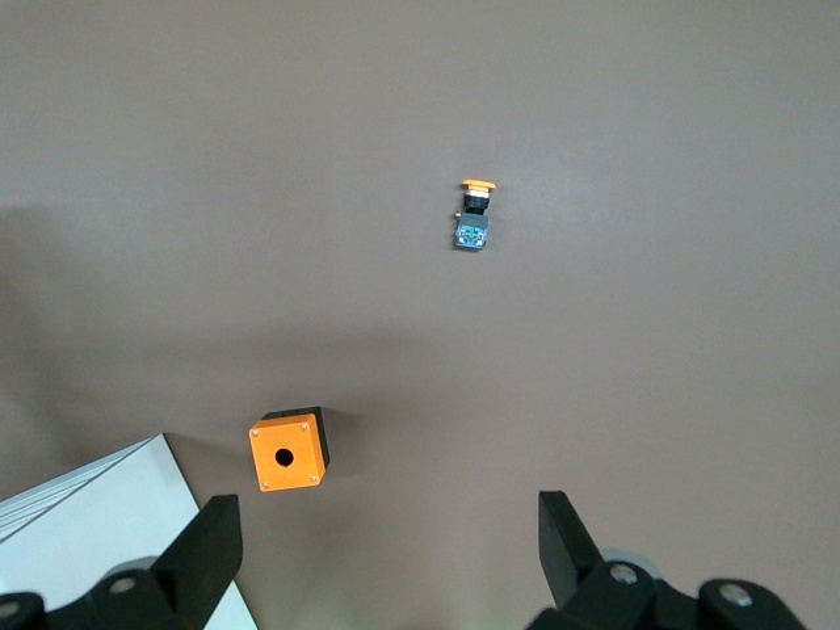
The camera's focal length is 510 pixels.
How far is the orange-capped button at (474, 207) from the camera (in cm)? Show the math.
True span ~ 7.9 cm
Opposite edges: (467, 248), (479, 179)
Apparent span = sqrt((479 - 467)**2 + (248 - 179)**2) = 70 px
Distance from the camera = focal length * true span / apparent span = 510 * 7.9 / 70 = 57.6 cm
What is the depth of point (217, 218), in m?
0.62
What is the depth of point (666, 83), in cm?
58.3
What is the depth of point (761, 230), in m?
0.60
